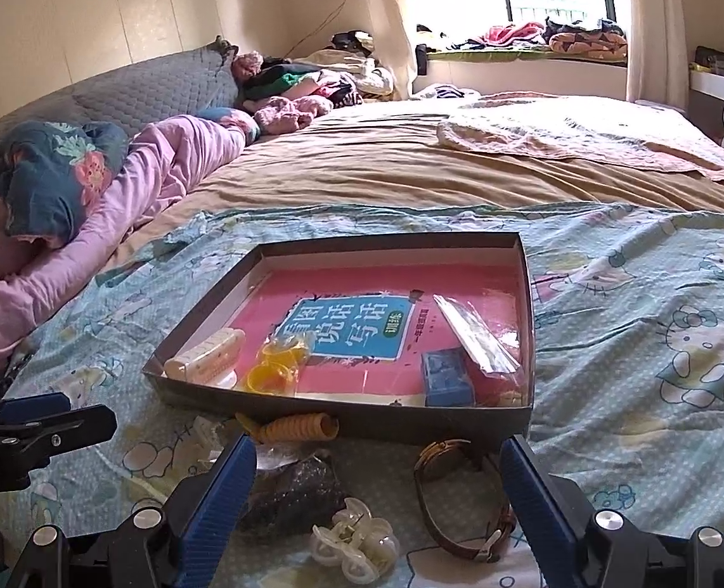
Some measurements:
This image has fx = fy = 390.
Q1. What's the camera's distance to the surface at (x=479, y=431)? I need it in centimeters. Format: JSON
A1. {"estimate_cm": 20.4}

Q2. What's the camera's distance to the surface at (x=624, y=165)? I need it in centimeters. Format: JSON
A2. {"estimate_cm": 58.0}

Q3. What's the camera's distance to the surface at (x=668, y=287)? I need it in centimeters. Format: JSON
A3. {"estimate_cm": 28.2}

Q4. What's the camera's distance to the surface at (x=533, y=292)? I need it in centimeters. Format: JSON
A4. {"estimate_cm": 33.6}

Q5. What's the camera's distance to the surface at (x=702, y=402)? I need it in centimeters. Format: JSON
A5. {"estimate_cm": 18.6}

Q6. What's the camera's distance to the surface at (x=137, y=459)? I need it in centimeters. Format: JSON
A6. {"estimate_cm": 25.4}

